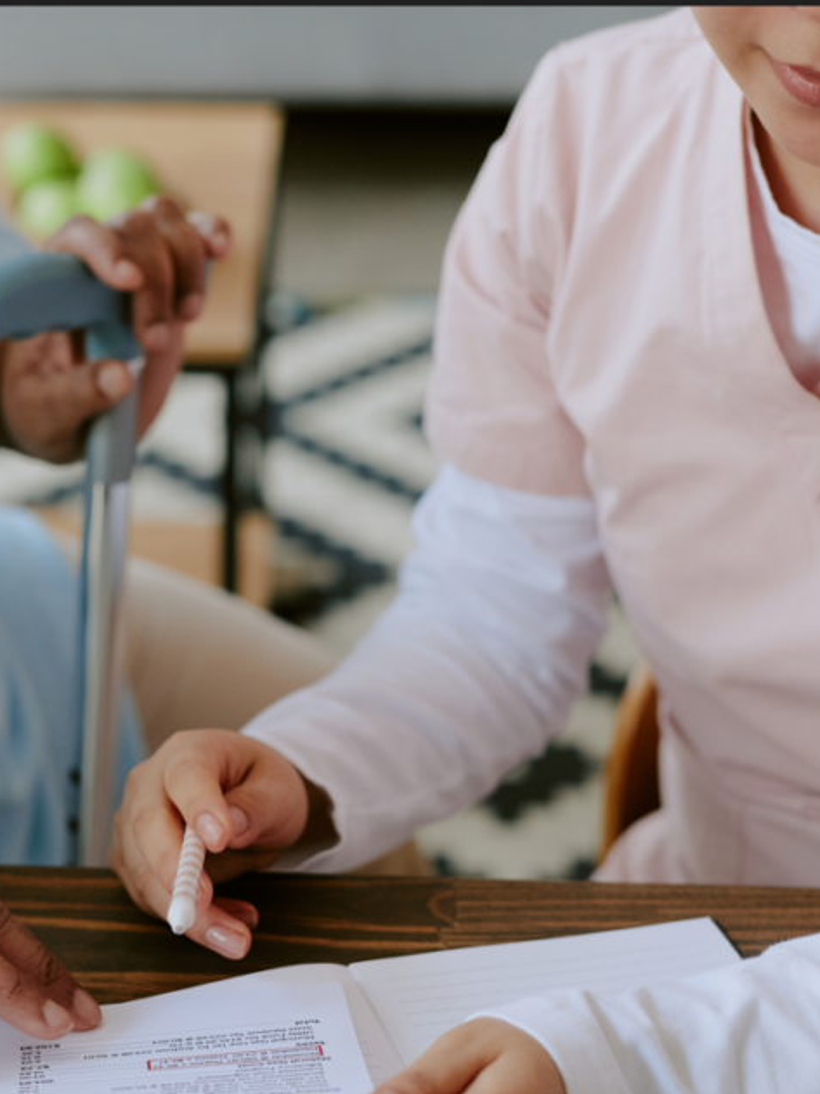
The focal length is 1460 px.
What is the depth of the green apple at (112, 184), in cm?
200.8
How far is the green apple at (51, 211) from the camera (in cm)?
204.9
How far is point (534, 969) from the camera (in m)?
0.663
